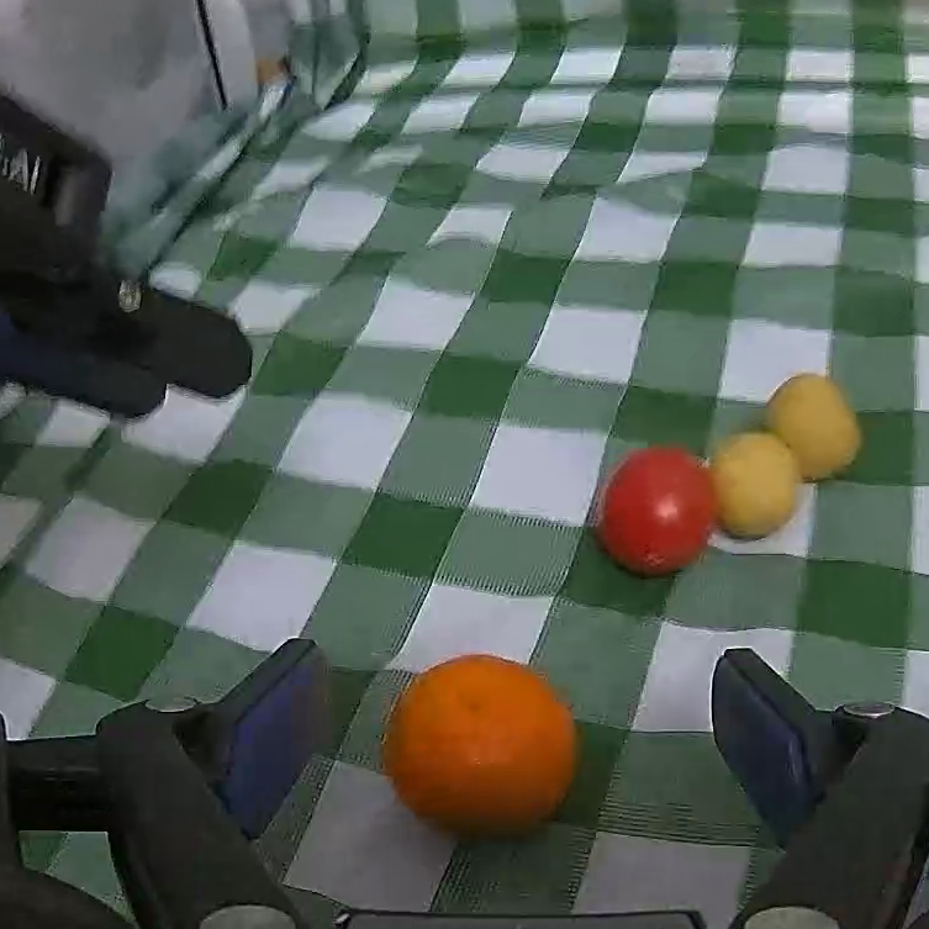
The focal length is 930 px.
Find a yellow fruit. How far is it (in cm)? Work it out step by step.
Pixel: (807, 412)
Endpoints: (785, 382), (846, 468)
Apparent size = √((846 - 785)² + (468 - 382)²) = 105 px
True size ≈ 2.9 cm
Depth = focal length · true size / apparent size = 930 · 2.9 / 105 = 25.7 cm
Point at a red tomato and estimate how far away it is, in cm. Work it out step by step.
Pixel: (655, 512)
Endpoints: (637, 573), (678, 449)
Apparent size = √((678 - 637)² + (573 - 449)²) = 131 px
True size ≈ 3.3 cm
Depth = focal length · true size / apparent size = 930 · 3.3 / 131 = 23.4 cm
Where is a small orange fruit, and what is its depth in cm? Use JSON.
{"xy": [478, 751], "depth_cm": 16.6}
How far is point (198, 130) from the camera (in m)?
0.422
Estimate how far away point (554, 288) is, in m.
0.320
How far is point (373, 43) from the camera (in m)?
0.509
